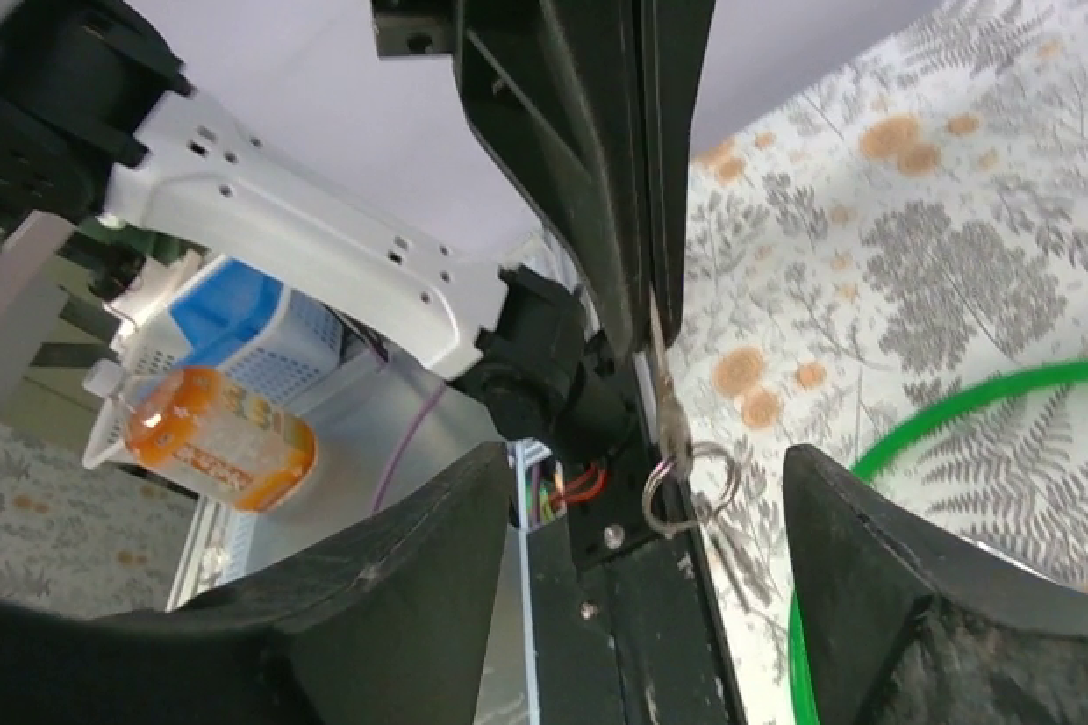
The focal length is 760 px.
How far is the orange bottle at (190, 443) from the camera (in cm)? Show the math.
True size ≈ 10.4 cm
Opposite edges: (173, 480), (222, 377)
Size in the image = √((222 - 173)² + (480 - 377)²) = 114 px
Depth = focal length × true size / size in the image = 760 × 10.4 / 114 = 69.3 cm
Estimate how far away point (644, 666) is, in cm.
44.1
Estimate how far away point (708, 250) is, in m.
0.618
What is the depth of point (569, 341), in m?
0.481
